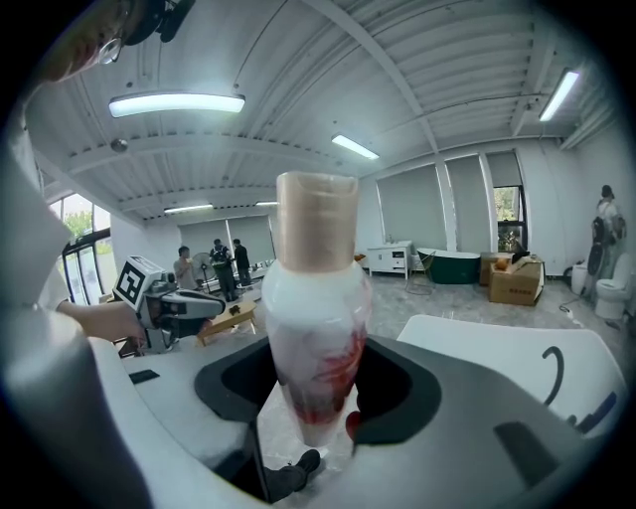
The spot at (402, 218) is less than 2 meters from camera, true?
No
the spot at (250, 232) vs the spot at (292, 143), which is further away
The spot at (250, 232)
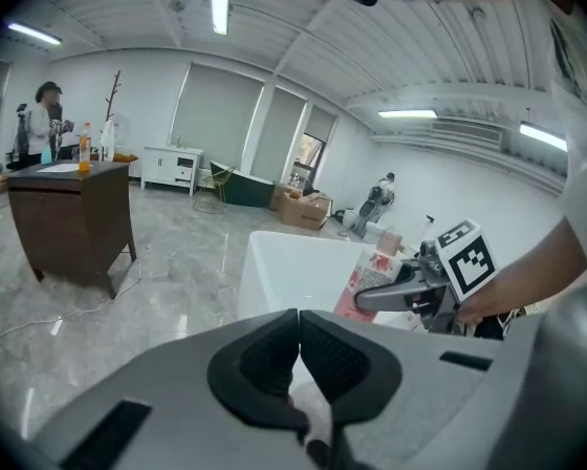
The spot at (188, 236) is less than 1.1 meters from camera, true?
No
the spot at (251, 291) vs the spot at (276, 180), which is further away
The spot at (276, 180)
